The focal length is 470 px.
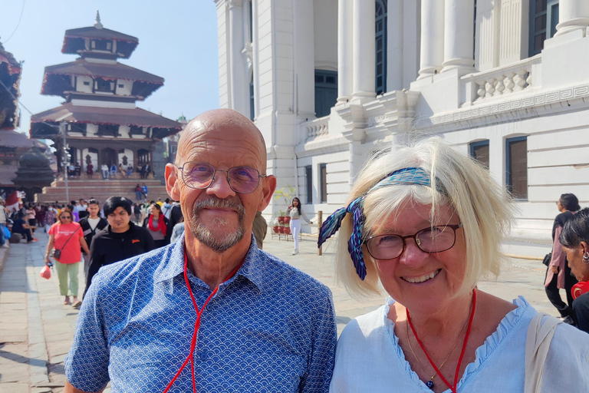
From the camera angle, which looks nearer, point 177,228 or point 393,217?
point 393,217

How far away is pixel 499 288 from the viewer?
7695 mm

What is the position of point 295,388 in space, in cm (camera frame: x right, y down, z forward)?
(0, 71, 174)

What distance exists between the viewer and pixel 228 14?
2559 centimetres

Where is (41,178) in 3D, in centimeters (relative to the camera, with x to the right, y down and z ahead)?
(-2192, -156, 4066)

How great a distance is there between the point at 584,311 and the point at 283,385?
1.59 m

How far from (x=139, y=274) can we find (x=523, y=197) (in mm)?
10832

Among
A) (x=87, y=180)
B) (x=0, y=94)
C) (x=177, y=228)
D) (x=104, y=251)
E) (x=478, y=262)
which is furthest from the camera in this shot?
(x=0, y=94)

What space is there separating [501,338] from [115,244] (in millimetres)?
4925

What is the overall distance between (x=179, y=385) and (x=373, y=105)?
1427 centimetres

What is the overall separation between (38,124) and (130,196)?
12.5m

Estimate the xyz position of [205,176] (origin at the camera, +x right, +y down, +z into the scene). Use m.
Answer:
(-0.35, -0.08, 1.87)

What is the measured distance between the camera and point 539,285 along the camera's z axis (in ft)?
25.8

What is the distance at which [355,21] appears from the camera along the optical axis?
1620cm

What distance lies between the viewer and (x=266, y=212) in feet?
71.7

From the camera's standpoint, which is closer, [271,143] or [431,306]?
[431,306]

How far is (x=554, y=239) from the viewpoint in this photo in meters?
5.94

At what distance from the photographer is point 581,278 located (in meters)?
2.75

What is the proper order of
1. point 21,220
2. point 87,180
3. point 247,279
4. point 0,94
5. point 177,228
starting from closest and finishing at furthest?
1. point 247,279
2. point 177,228
3. point 21,220
4. point 87,180
5. point 0,94

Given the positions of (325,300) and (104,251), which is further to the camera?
(104,251)

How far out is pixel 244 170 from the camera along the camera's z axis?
1878 millimetres

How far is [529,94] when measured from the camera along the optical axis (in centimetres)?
1013

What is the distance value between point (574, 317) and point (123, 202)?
4.97m
